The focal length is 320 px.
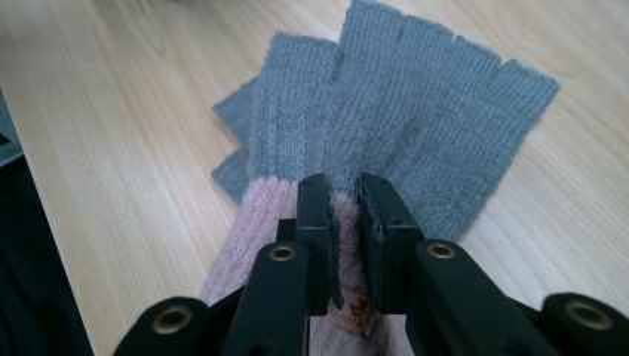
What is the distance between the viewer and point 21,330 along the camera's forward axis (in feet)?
0.68

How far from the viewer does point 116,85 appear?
0.25 m

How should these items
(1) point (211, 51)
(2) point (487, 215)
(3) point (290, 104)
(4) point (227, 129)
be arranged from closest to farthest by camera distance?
(3) point (290, 104) < (2) point (487, 215) < (4) point (227, 129) < (1) point (211, 51)

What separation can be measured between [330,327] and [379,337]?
0.047ft

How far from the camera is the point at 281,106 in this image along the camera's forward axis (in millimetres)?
130

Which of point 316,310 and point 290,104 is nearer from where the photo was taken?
point 316,310

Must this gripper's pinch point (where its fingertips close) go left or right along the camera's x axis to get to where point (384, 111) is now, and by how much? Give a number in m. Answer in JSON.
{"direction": "right", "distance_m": 0.019}

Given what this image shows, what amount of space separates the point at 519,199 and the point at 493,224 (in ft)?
0.08

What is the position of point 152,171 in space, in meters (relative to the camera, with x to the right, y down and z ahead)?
(-0.113, -0.004, 0.225)

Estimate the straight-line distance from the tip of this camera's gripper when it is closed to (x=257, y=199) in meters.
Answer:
0.03

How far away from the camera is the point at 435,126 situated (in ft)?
0.44

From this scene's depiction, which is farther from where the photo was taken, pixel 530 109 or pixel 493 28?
pixel 493 28

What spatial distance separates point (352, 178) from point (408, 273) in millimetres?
47

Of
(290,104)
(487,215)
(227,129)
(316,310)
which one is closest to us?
(316,310)

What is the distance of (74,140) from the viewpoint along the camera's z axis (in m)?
0.24

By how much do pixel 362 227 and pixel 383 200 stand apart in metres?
0.01

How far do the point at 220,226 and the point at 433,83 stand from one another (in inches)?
5.94

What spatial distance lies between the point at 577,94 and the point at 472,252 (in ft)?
0.43

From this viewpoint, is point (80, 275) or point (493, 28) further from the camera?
point (493, 28)

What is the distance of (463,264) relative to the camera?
0.06 meters

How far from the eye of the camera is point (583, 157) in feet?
0.66

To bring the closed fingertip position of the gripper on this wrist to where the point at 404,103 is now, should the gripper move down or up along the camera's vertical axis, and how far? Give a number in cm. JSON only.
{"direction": "up", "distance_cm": 3.7}

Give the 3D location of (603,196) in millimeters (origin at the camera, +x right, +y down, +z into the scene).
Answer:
(174, 11, 193)

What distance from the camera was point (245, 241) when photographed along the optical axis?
0.11 metres

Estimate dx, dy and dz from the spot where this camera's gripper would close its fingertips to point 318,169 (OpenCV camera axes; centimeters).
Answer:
(-0.7, -0.9, 0.7)

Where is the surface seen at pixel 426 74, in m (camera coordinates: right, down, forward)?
(0.047, -0.043, 0.134)

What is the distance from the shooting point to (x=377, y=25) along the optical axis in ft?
0.45
